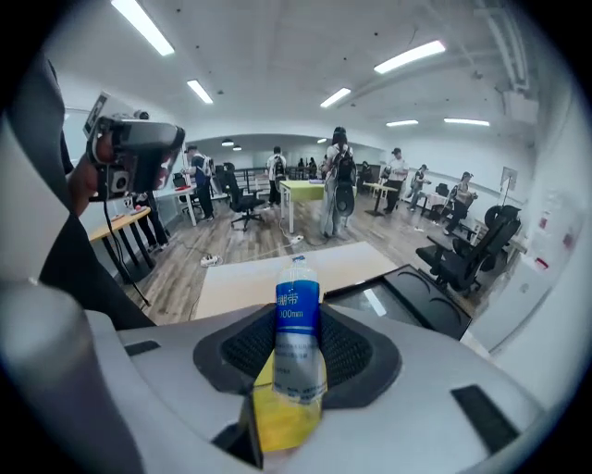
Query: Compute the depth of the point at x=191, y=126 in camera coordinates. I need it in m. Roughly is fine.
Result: 3.26 meters
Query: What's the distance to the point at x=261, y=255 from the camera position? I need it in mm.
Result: 1809 millimeters
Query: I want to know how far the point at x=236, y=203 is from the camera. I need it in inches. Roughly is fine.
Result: 89 inches
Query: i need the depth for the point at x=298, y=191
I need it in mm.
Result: 2045 millimeters
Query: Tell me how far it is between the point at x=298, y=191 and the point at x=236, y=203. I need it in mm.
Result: 1088 millimeters
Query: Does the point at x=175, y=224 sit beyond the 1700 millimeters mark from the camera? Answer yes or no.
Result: yes
